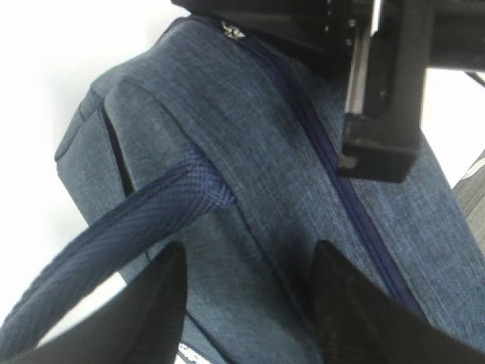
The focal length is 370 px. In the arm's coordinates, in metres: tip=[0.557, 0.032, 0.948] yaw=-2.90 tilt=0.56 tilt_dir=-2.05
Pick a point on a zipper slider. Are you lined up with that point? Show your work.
Zipper slider: pixel (233, 32)
Going straight down, the gripper lands at: (250, 279)
Error right in the image ≈ -0.004 m
Error up in the image ≈ 0.084 m
Image right, in the arm's axes = (cos(yaw), sin(yaw)) = (cos(-2.90), sin(-2.90)) = (-0.971, -0.239)
Image up, in the arm's axes = (-sin(yaw), cos(yaw)) = (0.239, -0.971)
Move = error right × image right + error up × image up = -0.004 × (-0.971, -0.239) + 0.084 × (0.239, -0.971) = (0.024, -0.081) m
Target = tip + move = (0.557, 0.032) + (0.024, -0.081) = (0.581, -0.049) m
Length of the move = √(0.024² + (-0.081)²) = 0.084 m
Lined up (within 0.02 m)? 0.084 ≥ 0.02, so no
